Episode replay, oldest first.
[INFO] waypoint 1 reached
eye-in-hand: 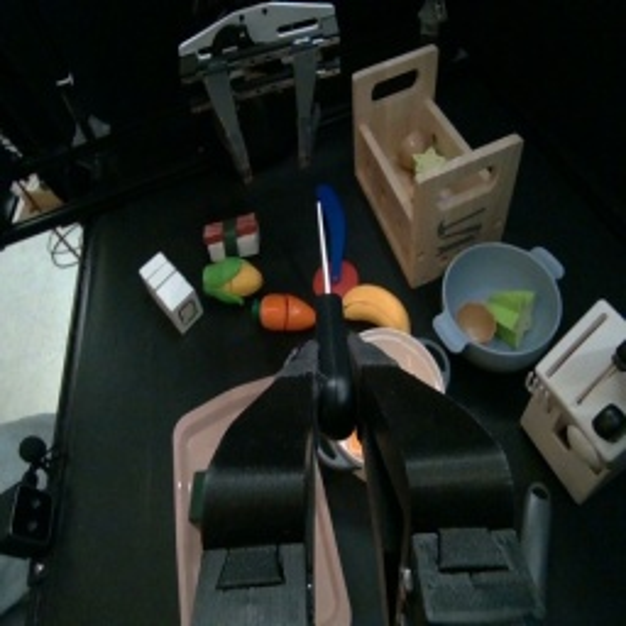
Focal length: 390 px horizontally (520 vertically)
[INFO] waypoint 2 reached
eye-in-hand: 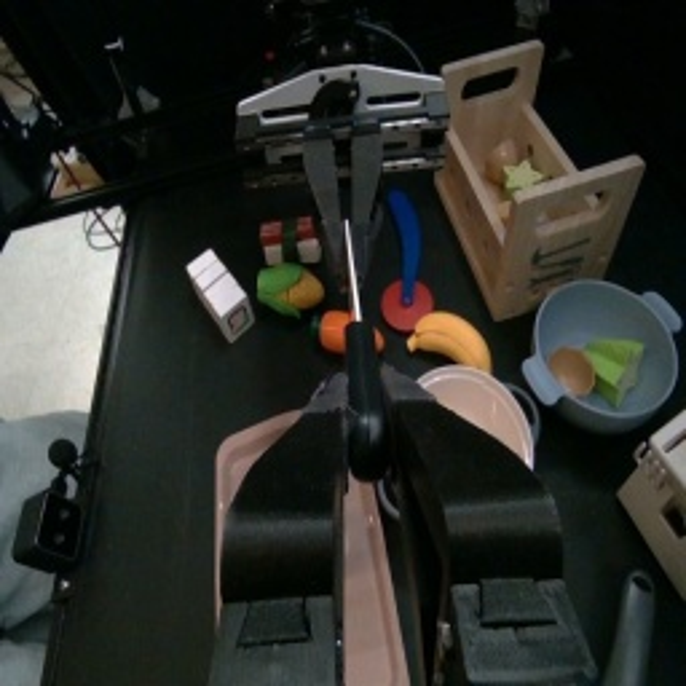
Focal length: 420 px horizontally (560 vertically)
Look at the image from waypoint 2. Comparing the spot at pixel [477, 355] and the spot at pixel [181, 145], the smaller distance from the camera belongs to the spot at pixel [477, 355].
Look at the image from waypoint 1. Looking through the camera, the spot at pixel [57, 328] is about 161.5 cm away.
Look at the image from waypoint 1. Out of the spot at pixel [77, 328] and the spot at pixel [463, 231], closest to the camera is the spot at pixel [463, 231].
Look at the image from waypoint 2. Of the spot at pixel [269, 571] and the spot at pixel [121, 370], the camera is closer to the spot at pixel [269, 571].
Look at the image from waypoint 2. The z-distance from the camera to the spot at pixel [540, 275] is 44.6 cm.
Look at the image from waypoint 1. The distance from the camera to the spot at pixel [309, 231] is 59.0 cm.
